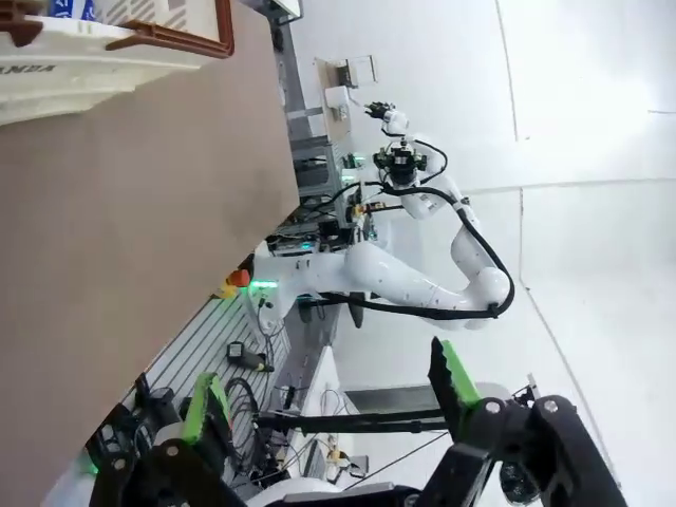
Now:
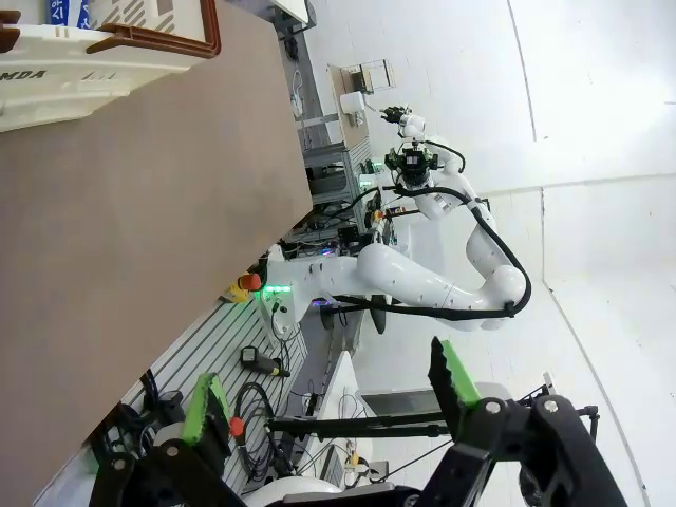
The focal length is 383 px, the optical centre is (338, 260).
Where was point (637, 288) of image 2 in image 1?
[614, 290]
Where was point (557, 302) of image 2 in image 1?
[533, 301]
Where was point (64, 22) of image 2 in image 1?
[68, 11]
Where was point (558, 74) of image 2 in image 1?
[543, 76]
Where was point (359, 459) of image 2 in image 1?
[341, 454]
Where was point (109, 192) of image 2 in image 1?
[107, 189]
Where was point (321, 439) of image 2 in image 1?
[305, 434]
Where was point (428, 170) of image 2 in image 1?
[415, 170]
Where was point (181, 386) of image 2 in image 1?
[170, 382]
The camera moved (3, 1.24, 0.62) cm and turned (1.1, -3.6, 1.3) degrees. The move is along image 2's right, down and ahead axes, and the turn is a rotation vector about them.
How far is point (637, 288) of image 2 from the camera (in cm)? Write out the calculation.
In image 1: (614, 290)
Lens distortion: too large to triangulate
Estimated depth ≈ 322.8 cm
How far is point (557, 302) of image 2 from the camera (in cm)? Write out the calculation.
In image 1: (533, 301)
Lens distortion: too large to triangulate
Estimated depth ≈ 361.4 cm
